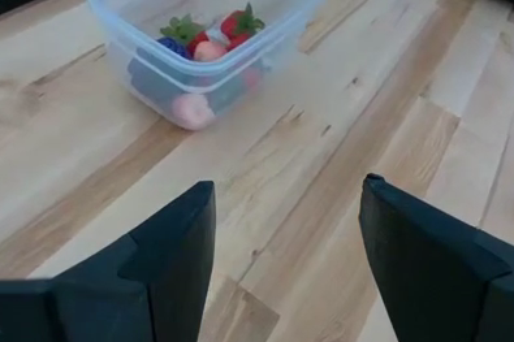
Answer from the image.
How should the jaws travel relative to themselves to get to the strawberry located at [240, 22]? left: 2cm / up: 1cm / forward: 31cm
